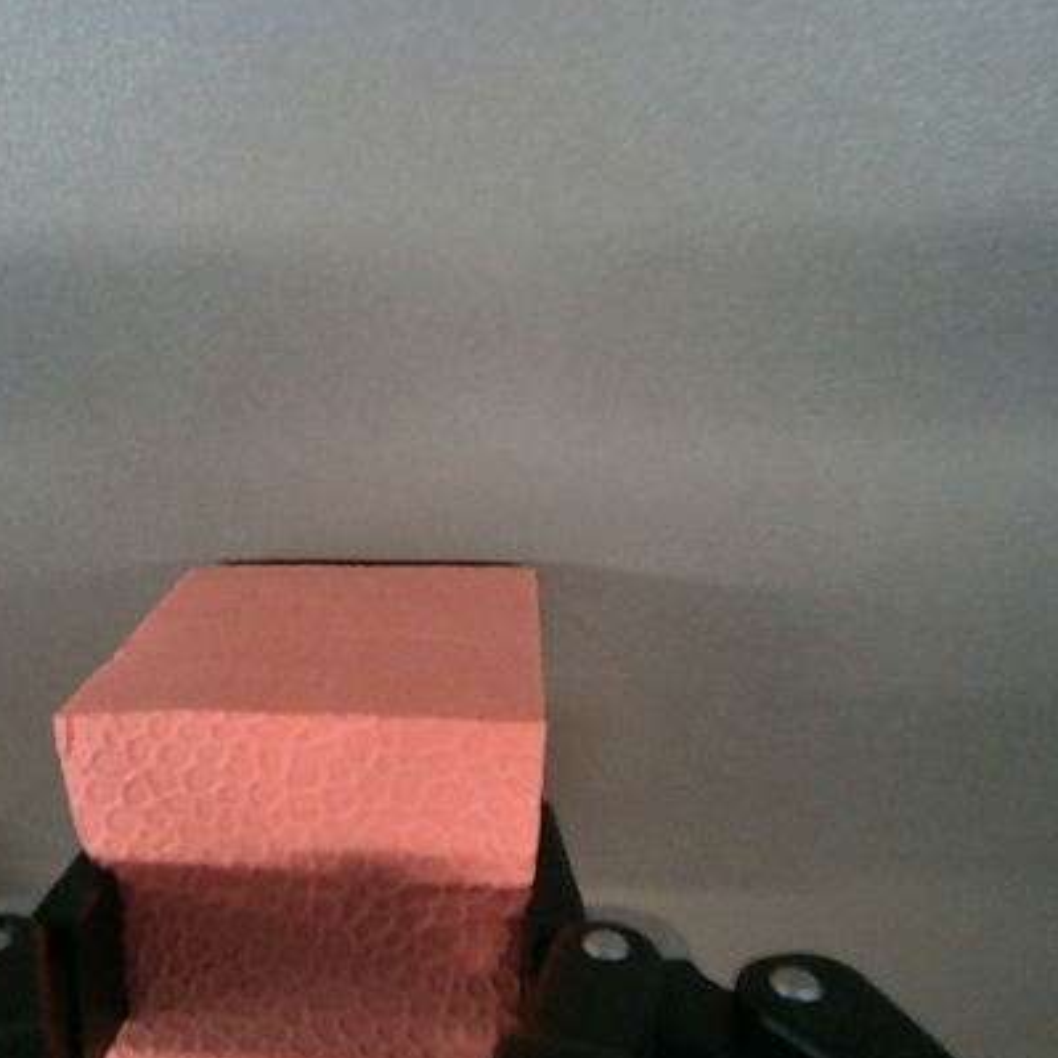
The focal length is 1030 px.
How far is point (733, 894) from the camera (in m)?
0.20
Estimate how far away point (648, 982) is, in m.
0.11
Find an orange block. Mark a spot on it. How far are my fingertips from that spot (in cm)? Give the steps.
Where the fingertips would meet: pixel (333, 882), depth ≈ 16.4 cm
Orange block: pixel (303, 754), depth ≈ 12.2 cm
Forward = object depth - fingertip depth = 12.2 - 16.4 = -4.2 cm
Right of the fingertips ≈ -0.1 cm
Down from the fingertips ≈ -3.1 cm
Straight-line distance = sqrt(forward^2 + right^2 + down^2) = sqrt((-4.2)^2 + (-0.1)^2 + (-3.1)^2) = 5.2 cm
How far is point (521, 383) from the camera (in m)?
0.17
